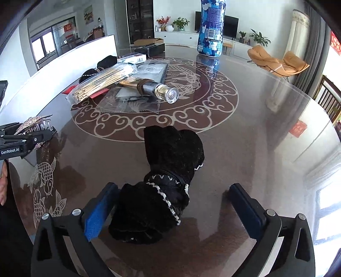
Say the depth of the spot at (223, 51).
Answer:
The camera is 195.2 cm from the spot at (223, 51).
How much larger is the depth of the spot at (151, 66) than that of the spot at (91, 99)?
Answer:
My estimate is 4.6 cm.
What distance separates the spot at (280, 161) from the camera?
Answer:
Its depth is about 13.0 cm.
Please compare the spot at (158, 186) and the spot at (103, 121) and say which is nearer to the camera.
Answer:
The spot at (158, 186).
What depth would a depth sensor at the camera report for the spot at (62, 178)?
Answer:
It's about 11.7 cm away.
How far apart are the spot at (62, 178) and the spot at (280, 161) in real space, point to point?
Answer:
Estimated: 28.3 cm.
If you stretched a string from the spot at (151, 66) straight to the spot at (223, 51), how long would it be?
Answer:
Best guess: 262.2 cm.
